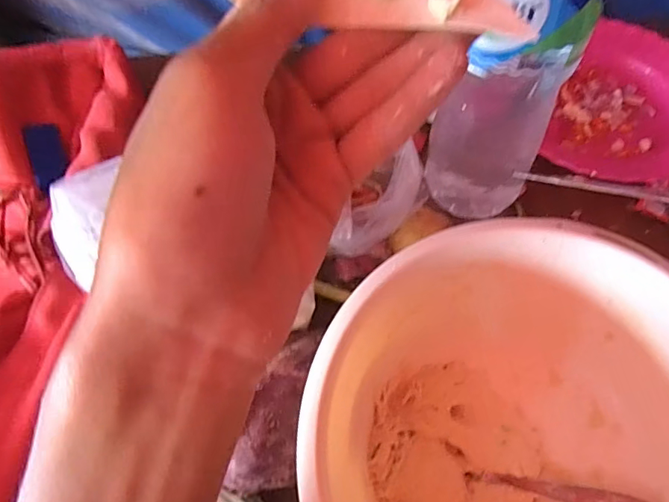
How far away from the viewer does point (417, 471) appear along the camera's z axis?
290mm

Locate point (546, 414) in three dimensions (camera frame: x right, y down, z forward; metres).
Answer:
(0.150, 0.115, 0.320)

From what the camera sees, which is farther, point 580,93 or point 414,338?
point 580,93

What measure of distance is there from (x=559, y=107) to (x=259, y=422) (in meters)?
0.408

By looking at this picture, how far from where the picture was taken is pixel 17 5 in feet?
2.414

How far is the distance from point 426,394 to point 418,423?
0.020 m

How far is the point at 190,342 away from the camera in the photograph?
127mm

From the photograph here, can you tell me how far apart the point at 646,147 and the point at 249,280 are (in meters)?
0.447

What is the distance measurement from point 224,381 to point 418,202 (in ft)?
0.780

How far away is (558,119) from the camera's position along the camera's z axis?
1.468ft

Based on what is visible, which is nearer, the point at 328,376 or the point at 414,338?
the point at 328,376

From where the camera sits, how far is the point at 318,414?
0.231 m

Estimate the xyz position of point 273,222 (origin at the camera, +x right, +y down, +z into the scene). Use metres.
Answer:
(-0.018, -0.009, 0.149)

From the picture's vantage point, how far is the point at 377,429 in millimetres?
303

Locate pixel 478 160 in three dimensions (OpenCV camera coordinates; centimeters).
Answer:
(10.9, -6.7, 34.5)

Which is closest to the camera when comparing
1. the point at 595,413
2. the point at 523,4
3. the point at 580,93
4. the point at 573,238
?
the point at 523,4

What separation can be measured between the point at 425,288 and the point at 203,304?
189 mm

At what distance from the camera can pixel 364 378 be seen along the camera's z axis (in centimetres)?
28.1

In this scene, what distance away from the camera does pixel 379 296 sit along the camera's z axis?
0.266 meters

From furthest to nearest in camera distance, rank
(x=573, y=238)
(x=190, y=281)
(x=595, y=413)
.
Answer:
(x=595, y=413), (x=573, y=238), (x=190, y=281)

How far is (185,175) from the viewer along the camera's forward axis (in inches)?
4.62

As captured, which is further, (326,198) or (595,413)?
(595,413)
